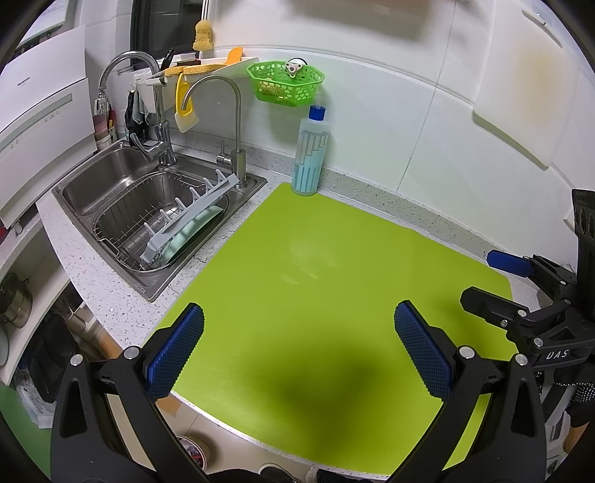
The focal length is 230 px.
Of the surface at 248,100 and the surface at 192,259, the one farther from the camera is the surface at 248,100.
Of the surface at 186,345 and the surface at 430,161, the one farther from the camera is the surface at 430,161.
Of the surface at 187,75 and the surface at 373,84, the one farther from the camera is the surface at 373,84.
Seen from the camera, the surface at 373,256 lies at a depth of 17.1 inches.
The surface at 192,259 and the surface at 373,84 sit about 19.1 inches from each other.
